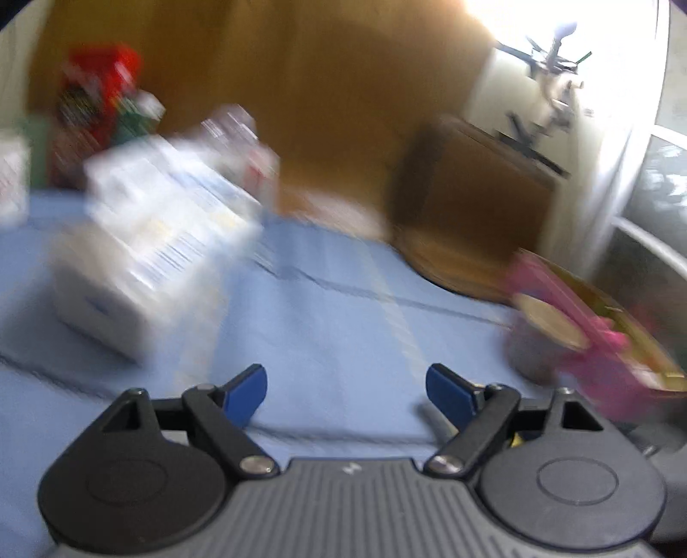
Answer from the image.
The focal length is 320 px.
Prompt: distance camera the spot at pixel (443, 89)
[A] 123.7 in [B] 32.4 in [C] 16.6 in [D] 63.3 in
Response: C

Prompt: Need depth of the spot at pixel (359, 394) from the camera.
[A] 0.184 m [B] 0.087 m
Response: A

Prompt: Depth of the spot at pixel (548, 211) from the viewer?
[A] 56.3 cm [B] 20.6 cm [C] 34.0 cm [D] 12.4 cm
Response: A

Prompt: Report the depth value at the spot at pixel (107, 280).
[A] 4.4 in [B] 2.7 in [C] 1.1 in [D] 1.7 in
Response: A

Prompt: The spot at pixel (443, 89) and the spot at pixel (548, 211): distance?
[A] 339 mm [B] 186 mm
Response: A

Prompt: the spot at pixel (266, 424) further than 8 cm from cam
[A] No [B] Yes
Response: B

